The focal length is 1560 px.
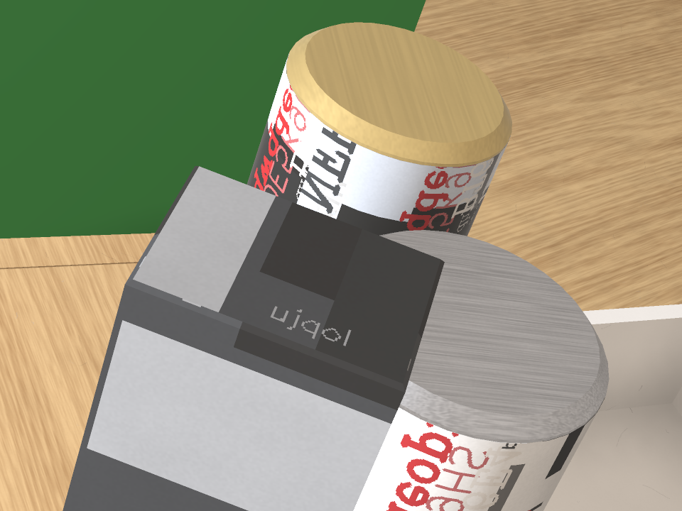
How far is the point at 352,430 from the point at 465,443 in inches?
4.73

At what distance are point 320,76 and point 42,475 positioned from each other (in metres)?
0.139

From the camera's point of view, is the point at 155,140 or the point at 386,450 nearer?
the point at 386,450

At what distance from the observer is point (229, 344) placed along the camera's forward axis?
23.4 centimetres

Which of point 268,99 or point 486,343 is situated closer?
point 486,343

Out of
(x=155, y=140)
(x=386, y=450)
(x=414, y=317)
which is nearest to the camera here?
(x=414, y=317)

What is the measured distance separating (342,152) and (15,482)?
133 mm

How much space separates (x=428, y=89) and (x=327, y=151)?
0.124 ft

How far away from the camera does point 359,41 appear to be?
1.456 feet

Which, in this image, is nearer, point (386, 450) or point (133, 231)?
point (386, 450)

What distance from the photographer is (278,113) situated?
1.416ft

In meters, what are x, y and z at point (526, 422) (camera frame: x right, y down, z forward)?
(0.042, 0.038, 0.356)

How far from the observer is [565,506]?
2.054ft

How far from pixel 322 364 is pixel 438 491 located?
5.49 inches

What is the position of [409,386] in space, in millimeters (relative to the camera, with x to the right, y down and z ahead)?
(15, 30, 354)

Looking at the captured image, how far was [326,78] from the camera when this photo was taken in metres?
0.423

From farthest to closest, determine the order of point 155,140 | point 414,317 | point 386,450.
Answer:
point 155,140 → point 386,450 → point 414,317

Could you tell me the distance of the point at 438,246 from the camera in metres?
0.398

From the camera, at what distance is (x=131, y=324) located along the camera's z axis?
236 millimetres

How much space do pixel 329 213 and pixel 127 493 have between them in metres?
0.179

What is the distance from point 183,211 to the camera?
0.816ft

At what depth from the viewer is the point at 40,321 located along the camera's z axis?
0.497m

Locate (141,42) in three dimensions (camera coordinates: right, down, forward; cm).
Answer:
(-10.9, -11.7, 85.8)
